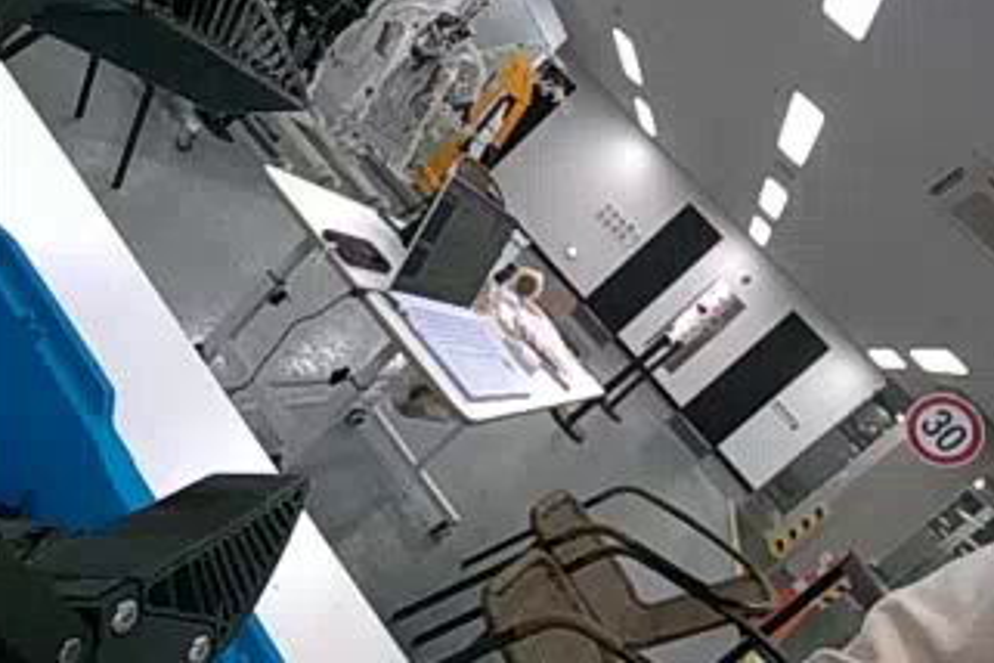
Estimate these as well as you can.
Is the red-rimmed round sign more than 0.9 ft in width? Reply YES or NO. -> YES
